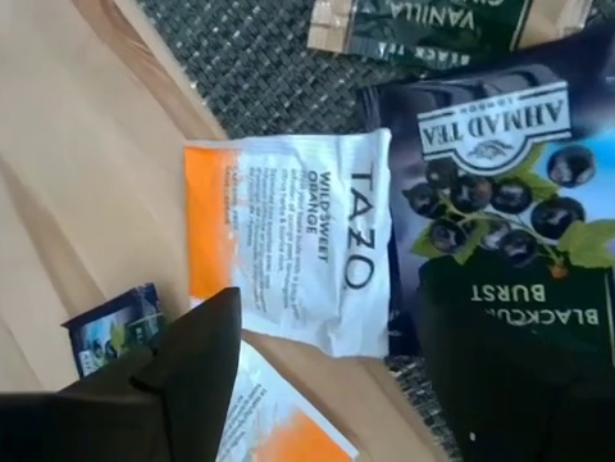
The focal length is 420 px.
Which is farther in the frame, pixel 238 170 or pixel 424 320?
pixel 238 170

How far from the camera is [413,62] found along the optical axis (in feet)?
0.349

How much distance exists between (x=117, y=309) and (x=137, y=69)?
9.7 centimetres

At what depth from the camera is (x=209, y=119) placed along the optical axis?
140 mm

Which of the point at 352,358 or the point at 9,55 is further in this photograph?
the point at 9,55

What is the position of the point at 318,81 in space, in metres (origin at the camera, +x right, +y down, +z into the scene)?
(0.003, -0.043, 0.120)

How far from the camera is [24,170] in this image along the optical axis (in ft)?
0.631

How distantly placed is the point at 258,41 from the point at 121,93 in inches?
2.51

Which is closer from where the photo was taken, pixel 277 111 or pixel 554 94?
pixel 554 94

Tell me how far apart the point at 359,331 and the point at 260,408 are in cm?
5.6

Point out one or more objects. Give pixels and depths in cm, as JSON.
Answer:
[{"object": "dark blackcurrant sachet", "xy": [519, 180], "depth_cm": 9.9}, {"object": "orange-and-white sachet", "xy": [288, 244], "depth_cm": 12.9}]

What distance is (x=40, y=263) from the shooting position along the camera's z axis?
0.199 meters

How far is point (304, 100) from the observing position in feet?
0.404

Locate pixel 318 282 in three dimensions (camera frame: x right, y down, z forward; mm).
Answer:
(3, 15, 125)

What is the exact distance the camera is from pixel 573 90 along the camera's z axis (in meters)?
0.092

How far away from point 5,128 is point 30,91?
0.092ft

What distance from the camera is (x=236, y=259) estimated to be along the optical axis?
0.140m

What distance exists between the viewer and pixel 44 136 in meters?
0.182
